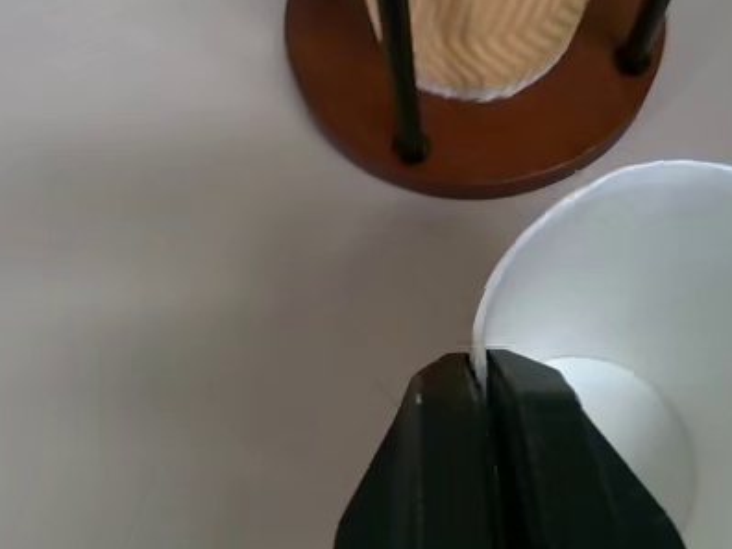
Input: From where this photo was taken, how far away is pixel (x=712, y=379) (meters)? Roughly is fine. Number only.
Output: 0.13
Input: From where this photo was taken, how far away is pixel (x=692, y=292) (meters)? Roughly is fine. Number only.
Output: 0.12
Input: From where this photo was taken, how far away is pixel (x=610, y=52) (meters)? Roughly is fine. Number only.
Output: 0.20
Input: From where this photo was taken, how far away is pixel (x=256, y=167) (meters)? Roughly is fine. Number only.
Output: 0.21
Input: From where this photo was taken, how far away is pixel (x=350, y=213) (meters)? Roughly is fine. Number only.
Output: 0.21
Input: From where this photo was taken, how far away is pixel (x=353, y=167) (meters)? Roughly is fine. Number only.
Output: 0.21
